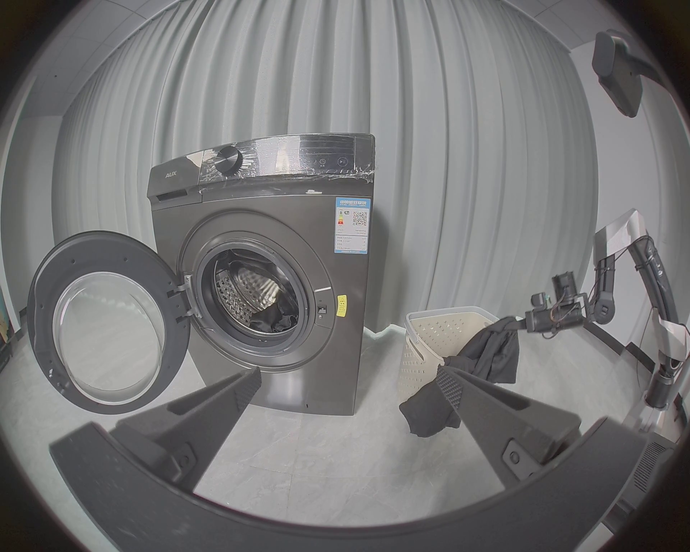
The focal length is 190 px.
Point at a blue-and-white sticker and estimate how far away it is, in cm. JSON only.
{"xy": [350, 210], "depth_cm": 35.3}
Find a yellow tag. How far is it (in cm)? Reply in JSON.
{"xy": [341, 298], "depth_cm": 41.7}
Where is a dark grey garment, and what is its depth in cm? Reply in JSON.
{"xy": [490, 355], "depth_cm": 41.6}
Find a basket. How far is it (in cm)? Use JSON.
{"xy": [437, 334], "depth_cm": 70.4}
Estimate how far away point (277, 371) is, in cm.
51.0
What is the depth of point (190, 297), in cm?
44.2
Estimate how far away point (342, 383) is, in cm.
51.6
